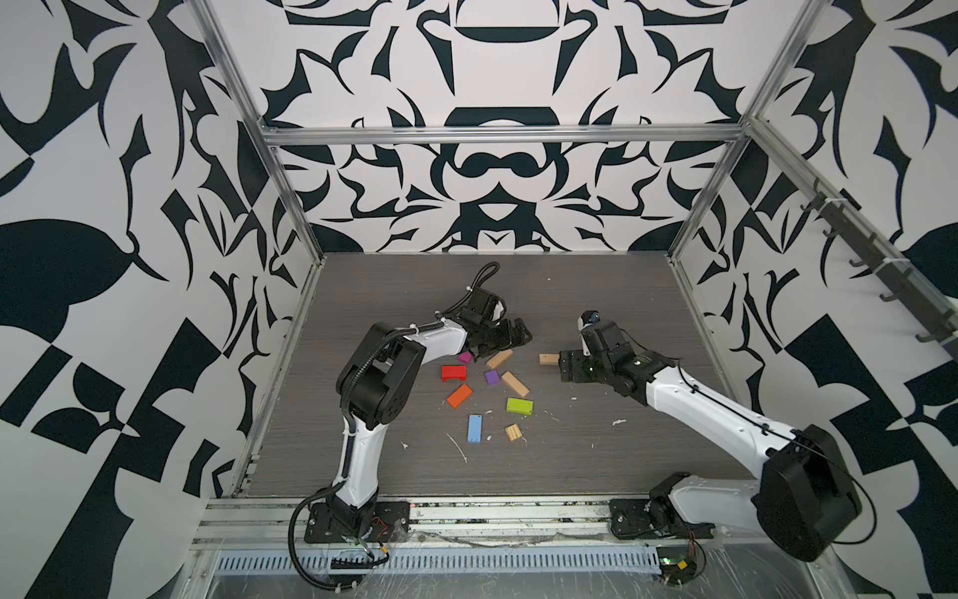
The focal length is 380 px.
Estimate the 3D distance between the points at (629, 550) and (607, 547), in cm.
4.1
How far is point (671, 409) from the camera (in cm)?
56.1
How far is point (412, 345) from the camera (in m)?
0.574
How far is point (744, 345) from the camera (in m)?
0.961
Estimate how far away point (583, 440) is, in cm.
86.1
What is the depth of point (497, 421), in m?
0.883
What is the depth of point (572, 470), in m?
0.821
